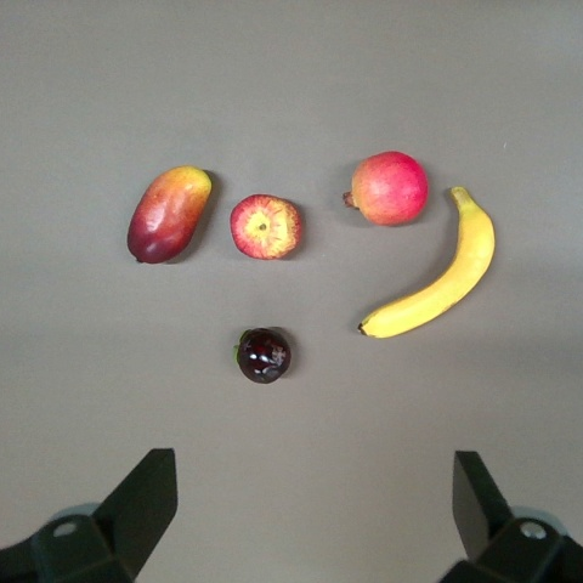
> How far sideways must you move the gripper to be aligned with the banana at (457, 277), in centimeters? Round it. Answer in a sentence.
The side offset from the fingertips to the banana at (457, 277) works out to 13 cm to the right.
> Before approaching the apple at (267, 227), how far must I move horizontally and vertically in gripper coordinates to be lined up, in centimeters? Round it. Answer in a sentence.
Aligning the claw with the apple at (267, 227) in the gripper's frame takes 7 cm to the left and 10 cm up.
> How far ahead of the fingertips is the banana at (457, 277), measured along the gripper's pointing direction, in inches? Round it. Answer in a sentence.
Along where the gripper points, the separation between its tips and the banana at (457, 277) is 13 in.
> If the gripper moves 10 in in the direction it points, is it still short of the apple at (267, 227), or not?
Yes
